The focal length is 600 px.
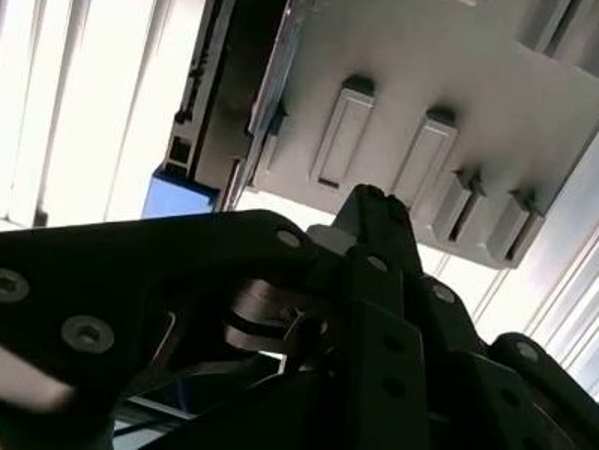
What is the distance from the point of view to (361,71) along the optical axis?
31.4cm

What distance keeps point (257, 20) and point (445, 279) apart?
25.0 cm

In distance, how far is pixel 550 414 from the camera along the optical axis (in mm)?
107

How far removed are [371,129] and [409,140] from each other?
0.85 inches

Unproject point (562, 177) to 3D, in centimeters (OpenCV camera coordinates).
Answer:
(15.1, -2.7, 33.5)

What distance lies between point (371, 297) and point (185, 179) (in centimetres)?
9.6

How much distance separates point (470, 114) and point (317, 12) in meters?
0.097

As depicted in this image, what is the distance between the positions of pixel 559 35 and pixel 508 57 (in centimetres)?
2.9

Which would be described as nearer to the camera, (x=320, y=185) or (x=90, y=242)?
(x=90, y=242)

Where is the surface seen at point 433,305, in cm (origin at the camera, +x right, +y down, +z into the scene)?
(2.7, 1.6, 11.8)

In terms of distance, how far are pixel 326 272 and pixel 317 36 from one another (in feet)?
0.705

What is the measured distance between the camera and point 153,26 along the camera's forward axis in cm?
31.8

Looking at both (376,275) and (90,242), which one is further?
(376,275)

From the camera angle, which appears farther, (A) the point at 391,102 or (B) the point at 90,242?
(A) the point at 391,102

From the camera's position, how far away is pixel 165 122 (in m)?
0.341

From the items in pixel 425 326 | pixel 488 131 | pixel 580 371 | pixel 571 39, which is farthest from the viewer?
pixel 580 371

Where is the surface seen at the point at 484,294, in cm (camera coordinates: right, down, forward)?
(12.0, 4.5, 37.8)

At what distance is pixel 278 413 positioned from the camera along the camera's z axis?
80mm

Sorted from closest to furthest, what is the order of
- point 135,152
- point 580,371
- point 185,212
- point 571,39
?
point 185,212 → point 571,39 → point 135,152 → point 580,371

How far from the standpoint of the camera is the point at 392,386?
0.085 metres

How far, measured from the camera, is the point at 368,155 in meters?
0.334

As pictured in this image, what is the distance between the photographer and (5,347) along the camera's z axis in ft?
0.236

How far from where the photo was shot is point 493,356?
0.117 m
